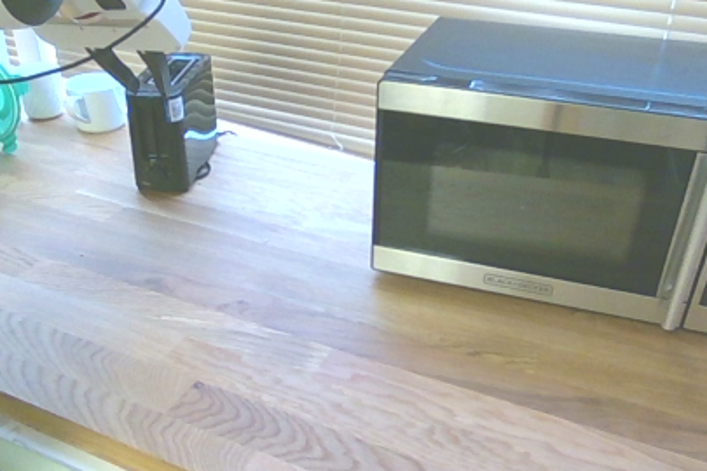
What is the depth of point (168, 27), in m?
0.751
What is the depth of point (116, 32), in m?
0.787
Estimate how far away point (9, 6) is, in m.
0.605
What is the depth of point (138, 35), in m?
0.781
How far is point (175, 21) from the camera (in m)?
0.759
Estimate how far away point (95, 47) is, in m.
0.839
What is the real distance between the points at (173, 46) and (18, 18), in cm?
19.1
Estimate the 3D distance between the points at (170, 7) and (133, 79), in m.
0.183
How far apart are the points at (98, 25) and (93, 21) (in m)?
0.007
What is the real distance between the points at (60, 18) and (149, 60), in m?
0.107
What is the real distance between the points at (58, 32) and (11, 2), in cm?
22.2
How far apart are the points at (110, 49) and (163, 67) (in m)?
0.074
